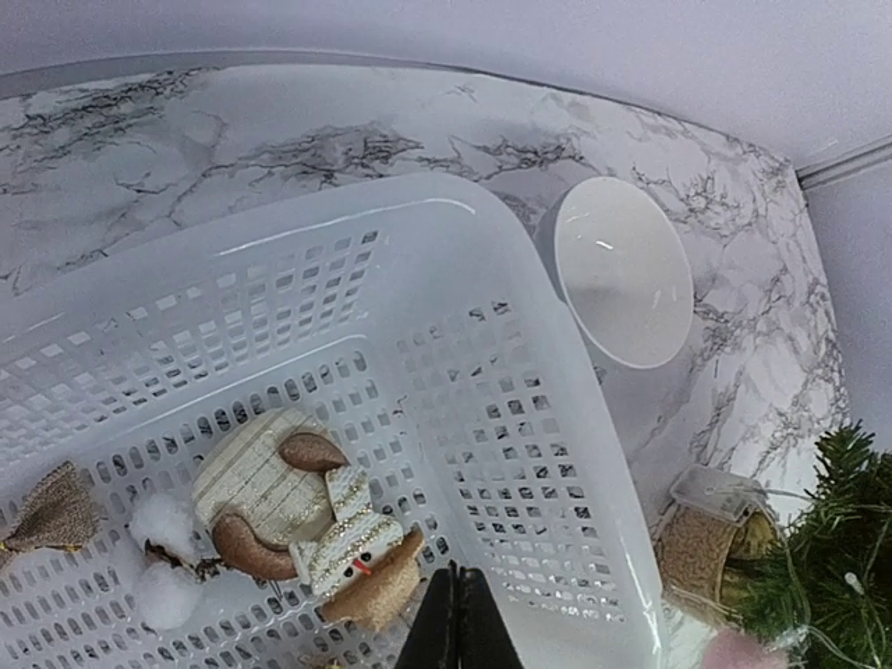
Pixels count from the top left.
Measured from the gripper's fingertips, the farther of the small white bowl seen at <608, 244> and the beige plush snowman ornament is the small white bowl.
compared to the fluffy pink pom-pom, the beige plush snowman ornament is more to the left in this shot.
toward the small white bowl seen at <608, 244>, the camera-relative depth direction for the fluffy pink pom-pom: farther
Considering only the image's vertical axis, the way the fluffy pink pom-pom lies from the small white bowl seen at <608, 244> is down.
